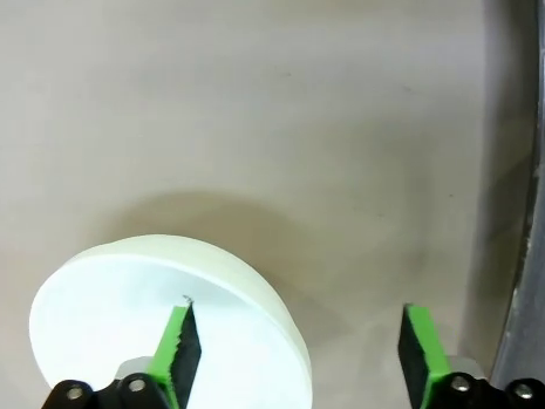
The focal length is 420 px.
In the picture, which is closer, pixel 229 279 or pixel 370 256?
pixel 229 279

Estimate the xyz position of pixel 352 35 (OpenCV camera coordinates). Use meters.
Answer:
(0.027, -0.058, 0.137)

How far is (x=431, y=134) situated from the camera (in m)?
0.147

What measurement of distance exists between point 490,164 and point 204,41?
11.6cm

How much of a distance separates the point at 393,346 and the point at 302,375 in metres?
0.068

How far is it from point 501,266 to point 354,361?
8.2cm

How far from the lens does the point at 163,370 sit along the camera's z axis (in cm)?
10.2

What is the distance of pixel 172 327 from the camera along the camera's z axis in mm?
122

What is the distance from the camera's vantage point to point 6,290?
20.1 centimetres

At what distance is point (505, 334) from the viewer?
0.568ft

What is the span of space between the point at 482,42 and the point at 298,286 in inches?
4.79

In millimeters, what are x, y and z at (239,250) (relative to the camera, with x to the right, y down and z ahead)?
(-14, 19, 174)

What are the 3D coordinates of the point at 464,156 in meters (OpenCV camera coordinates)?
(0.072, -0.018, 0.148)

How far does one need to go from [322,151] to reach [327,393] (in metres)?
0.125

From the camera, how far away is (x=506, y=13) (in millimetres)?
125

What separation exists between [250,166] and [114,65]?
0.066 m

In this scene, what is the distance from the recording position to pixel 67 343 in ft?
0.482

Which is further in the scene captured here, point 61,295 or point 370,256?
point 370,256

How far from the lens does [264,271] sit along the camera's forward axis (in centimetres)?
17.6

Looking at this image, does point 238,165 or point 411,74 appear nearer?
point 411,74

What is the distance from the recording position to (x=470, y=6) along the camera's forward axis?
127 mm
